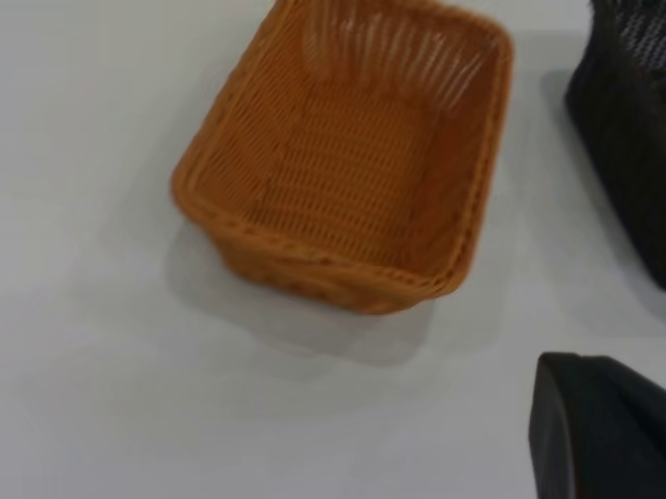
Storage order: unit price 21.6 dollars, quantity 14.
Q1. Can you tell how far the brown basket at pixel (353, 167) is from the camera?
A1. ~53.9 centimeters.

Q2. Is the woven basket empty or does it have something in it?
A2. The woven basket looks empty.

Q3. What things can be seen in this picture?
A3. There is an orange-brown woven basket, a black mesh-like object partly in view, and a dark shape in the lower right corner that is probably part of the gripper, all over a pale surface.

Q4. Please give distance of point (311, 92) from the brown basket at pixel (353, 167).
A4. ~9.6 centimeters.

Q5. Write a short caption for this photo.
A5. A woven basket sits on a pale surface, with dark objects at the right edge.

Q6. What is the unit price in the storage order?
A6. 21.6 dollars

